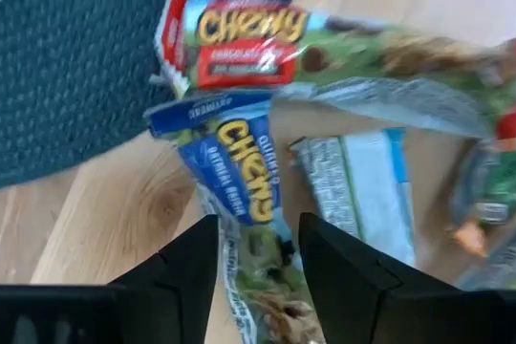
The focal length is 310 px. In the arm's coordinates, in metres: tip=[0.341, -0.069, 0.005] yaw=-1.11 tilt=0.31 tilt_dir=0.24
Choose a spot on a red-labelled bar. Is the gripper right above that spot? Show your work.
Red-labelled bar: at (240, 38)
Spot straight below the gripper: (260, 229)
Offset right in the picture ≈ -0.008 m
Offset up in the picture ≈ 0.062 m
Picture right, in the arm's axes = (cos(yaw), sin(yaw)) = (cos(-1.11), sin(-1.11)) = (0.445, -0.896)
Picture up, in the arm's axes = (-sin(yaw), cos(yaw)) = (0.896, 0.445)
Move = offset right · picture right + offset up · picture up = -0.008 · (0.445, -0.896) + 0.062 · (0.896, 0.445) = (0.052, 0.035) m
New position = tip + move = (0.341, -0.069) + (0.052, 0.035) = (0.393, -0.034) m
Distance to move = √(0.052² + 0.035²) = 0.063 m
Lined up (within 0.02 m)? 0.063 ≥ 0.02, so no
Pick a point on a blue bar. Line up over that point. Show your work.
Blue bar: at (245, 182)
Spot straight below the gripper: (260, 229)
Offset right in the picture ≈ -0.008 m
Offset up in the picture ≈ 0.018 m
Picture right, in the arm's axes = (cos(yaw), sin(yaw)) = (cos(-1.11), sin(-1.11)) = (0.445, -0.896)
Picture up, in the arm's axes = (-sin(yaw), cos(yaw)) = (0.896, 0.445)
Move = offset right · picture right + offset up · picture up = -0.008 · (0.445, -0.896) + 0.018 · (0.896, 0.445) = (0.013, 0.015) m
New position = tip + move = (0.341, -0.069) + (0.013, 0.015) = (0.354, -0.054) m
Distance to move = √(0.013² + 0.015²) = 0.01985 m
Lined up to begin with (within 0.02 m)? 0.01985 < 0.02, so yes
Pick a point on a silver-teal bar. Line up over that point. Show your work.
Silver-teal bar: at (355, 191)
Spot straight below the gripper: (260, 229)
Offset right in the picture ≈ 0.025 m
Offset up in the picture ≈ 0.015 m
Picture right, in the arm's axes = (cos(yaw), sin(yaw)) = (cos(-1.11), sin(-1.11)) = (0.445, -0.896)
Picture up, in the arm's axes = (-sin(yaw), cos(yaw)) = (0.896, 0.445)
Move = offset right · picture right + offset up · picture up = 0.025 · (0.445, -0.896) + 0.015 · (0.896, 0.445) = (0.025, -0.016) m
New position = tip + move = (0.341, -0.069) + (0.025, -0.016) = (0.366, -0.085) m
Distance to move = √(0.025² + (-0.016)²) = 0.030 m
Lined up to begin with (within 0.02 m)? 0.030 ≥ 0.02, so no
